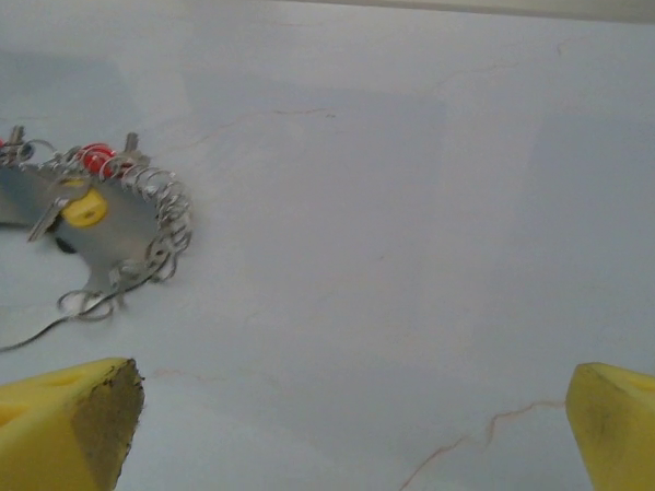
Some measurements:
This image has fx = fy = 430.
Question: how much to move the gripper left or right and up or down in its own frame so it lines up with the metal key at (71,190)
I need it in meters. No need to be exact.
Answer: Left 0.18 m / down 0.03 m

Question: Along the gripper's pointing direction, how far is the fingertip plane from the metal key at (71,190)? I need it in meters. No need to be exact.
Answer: 0.18 m

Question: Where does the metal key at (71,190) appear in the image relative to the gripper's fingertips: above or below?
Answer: Above

